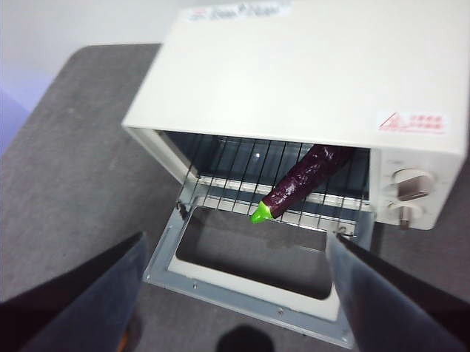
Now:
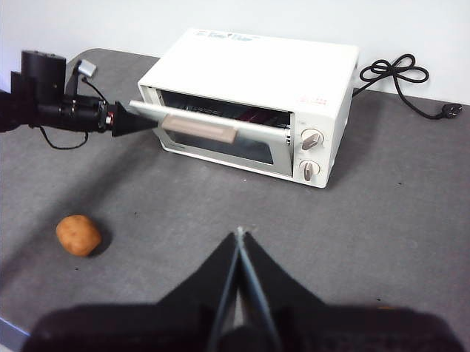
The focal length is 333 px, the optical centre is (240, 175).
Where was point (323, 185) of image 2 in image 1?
[430, 227]
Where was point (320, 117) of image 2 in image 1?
[432, 154]
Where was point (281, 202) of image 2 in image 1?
hidden
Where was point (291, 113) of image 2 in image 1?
[376, 150]
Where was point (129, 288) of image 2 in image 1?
out of view
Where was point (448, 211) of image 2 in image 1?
out of view
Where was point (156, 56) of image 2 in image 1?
[156, 42]
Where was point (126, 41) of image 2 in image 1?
[115, 31]
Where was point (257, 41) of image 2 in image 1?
[288, 11]
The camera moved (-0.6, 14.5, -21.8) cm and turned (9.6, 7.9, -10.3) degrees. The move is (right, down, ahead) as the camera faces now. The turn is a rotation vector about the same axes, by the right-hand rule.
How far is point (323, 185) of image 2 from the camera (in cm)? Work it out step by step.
In image 1: (430, 227)
Lens distortion: small
With the camera's turn undone = (430, 227) rotated by (-9.6, -7.9, 10.3) degrees = (364, 310)
Disparity in y = 310 - 185 = 125 px
Pixels from centre = 310 - 175 = 135 px
Depth = (focal length · move down - pixels from centre · move ahead) / disparity = (333 · 14.5 - 135 · (-21.8)) / 125 = (4828.5 - (-2943)) / 125 = 7771.5 / 125 = 62.2 cm
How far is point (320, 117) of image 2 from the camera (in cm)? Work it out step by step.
In image 1: (432, 154)
Lens distortion: small
With the camera's turn undone = (432, 154) rotated by (-9.6, -7.9, 10.3) degrees = (373, 238)
Disparity in y = 238 - 117 = 121 px
Pixels from centre = 238 - 175 = 63 px
Depth = (focal length · move down - pixels from centre · move ahead) / disparity = (333 · 14.5 - 63 · (-21.8)) / 121 = (4828.5 - (-1373.4)) / 121 = 6201.9 / 121 = 51.3 cm
